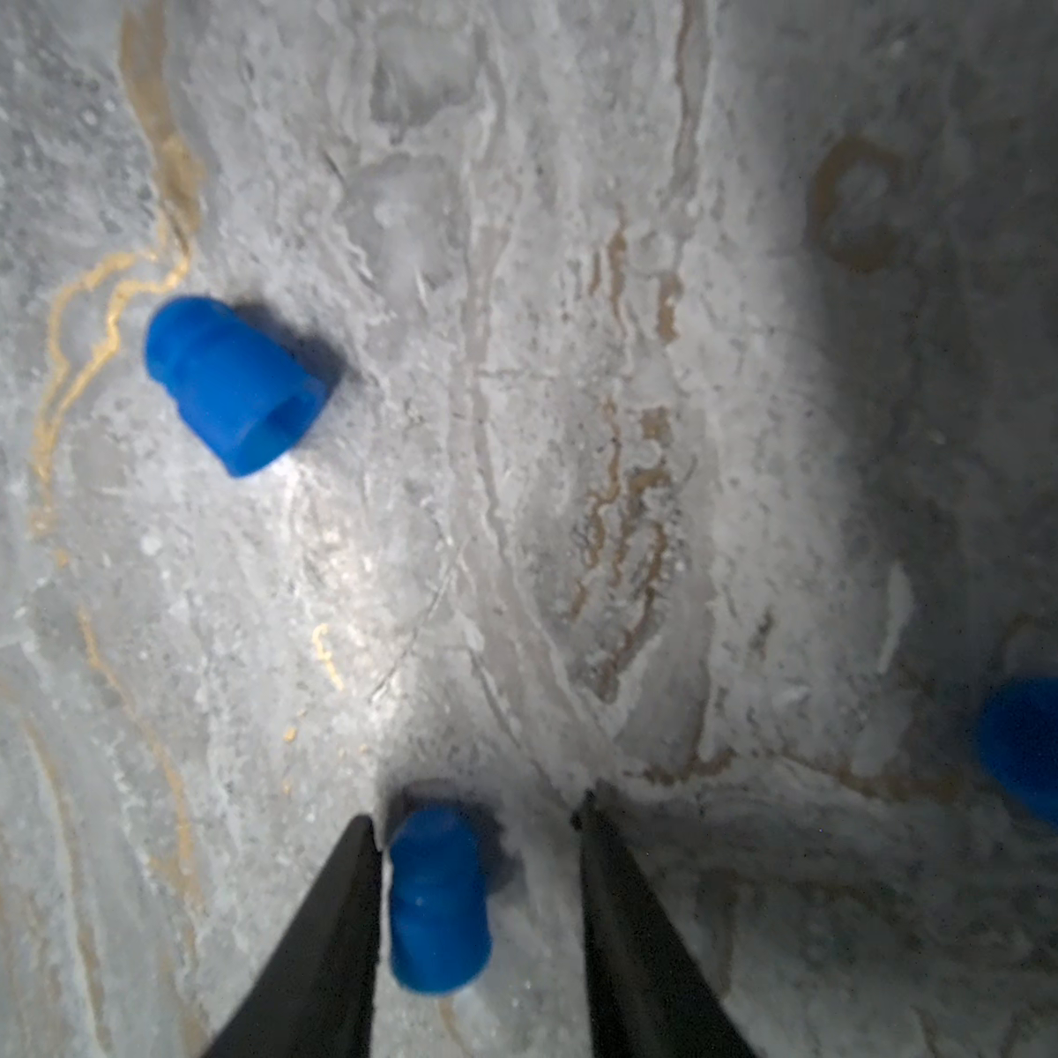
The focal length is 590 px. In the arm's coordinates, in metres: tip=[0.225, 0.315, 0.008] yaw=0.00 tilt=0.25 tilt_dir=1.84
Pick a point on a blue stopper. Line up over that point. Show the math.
Blue stopper: at (246, 394)
Where the gripper would land: (492, 856)
Offset right in the image: about -0.029 m
Offset up in the image: about 0.068 m
Image right, in the arm's axes = (cos(yaw), sin(yaw)) = (cos(0.00), sin(0.00)) = (1.000, 0.000)
Image up, in the arm's axes = (-sin(yaw), cos(yaw)) = (0.000, 1.000)
Move = offset right * image right + offset up * image up = -0.029 * (1.000, 0.000) + 0.068 * (0.000, 1.000) = (-0.029, 0.068) m
New position = tip + move = (0.225, 0.315) + (-0.029, 0.068) = (0.196, 0.383) m
Distance to move = sqrt((-0.029)^2 + 0.068^2) = 0.074 m
Lined up already (within 0.02 m)? 0.074 >= 0.02, so no
